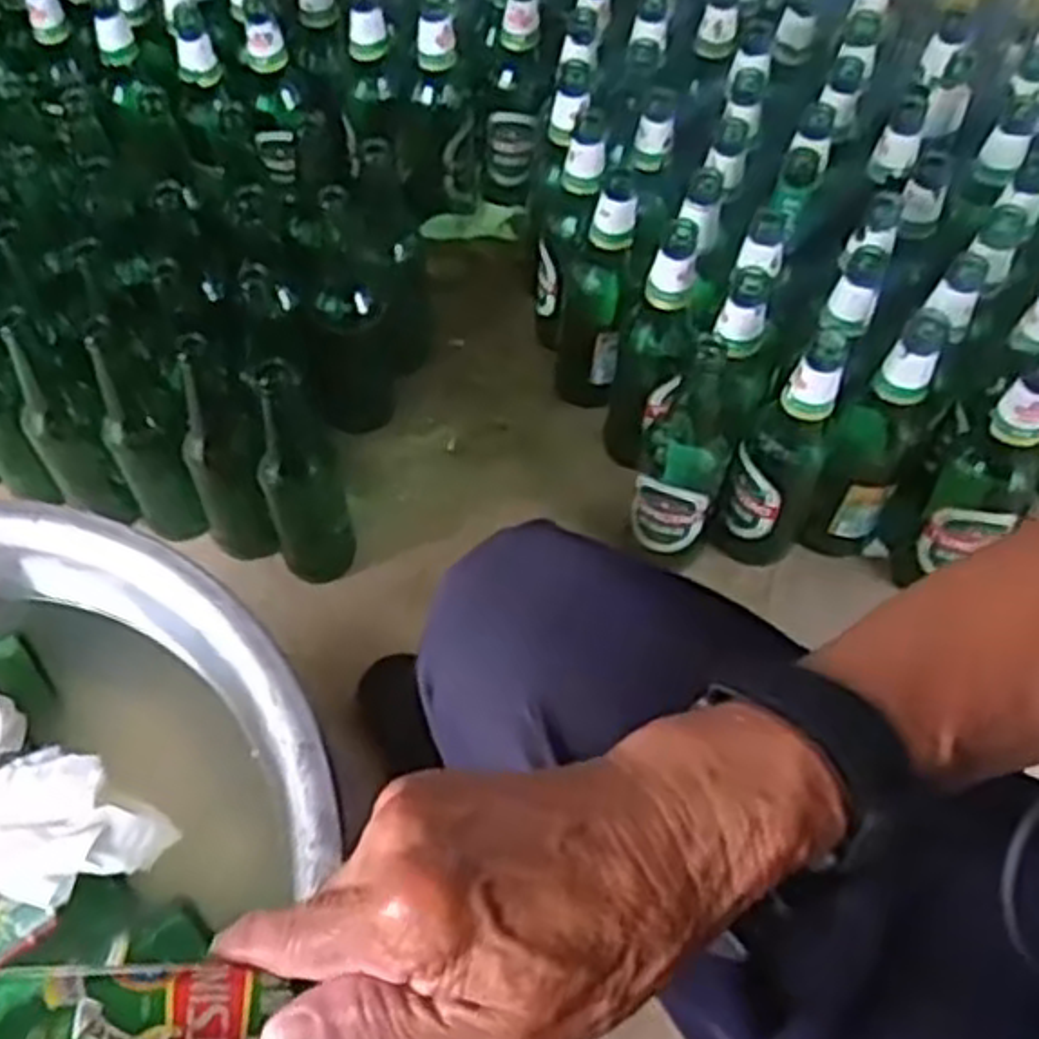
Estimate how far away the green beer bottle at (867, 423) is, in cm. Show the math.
Opposite edges: (936, 314), (816, 552)
Real span ≈ 21.5 cm
Span in pixels = √((936 - 816)² + (552 - 314)²) = 267 px
Focal length ≈ 1120 px
Depth = focal length × real span / span in pixels = 1120 × 21.5 / 267 = 90.2 cm
